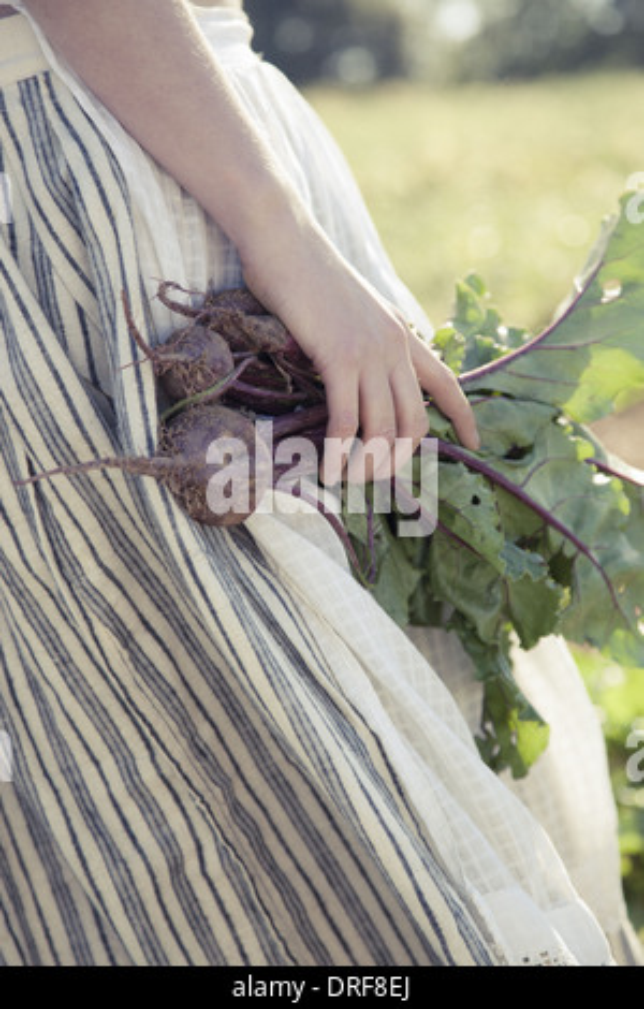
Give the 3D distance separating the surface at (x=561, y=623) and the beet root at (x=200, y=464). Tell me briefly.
~12.7 inches
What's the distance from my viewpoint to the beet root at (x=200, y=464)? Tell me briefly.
I'd estimate 44.2 inches.
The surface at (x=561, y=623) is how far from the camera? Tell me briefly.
Around 51.1 inches.
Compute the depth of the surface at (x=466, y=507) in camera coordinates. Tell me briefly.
49.0 inches from the camera.
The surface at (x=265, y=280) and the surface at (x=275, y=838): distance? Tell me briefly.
I get 14.4 inches.
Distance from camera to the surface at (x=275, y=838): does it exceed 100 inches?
no
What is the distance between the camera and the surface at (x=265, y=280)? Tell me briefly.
Depth: 45.6 inches.
